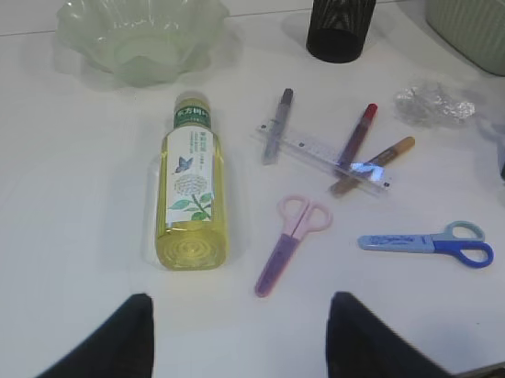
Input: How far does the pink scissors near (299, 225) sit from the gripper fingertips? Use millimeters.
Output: 329 millimeters
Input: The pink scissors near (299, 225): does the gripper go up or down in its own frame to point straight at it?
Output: down
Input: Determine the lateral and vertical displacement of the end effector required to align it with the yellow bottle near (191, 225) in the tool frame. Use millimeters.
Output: 37 millimeters to the left and 70 millimeters down
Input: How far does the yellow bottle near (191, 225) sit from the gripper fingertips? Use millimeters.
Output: 248 millimeters
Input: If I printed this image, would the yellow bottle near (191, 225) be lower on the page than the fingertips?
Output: no
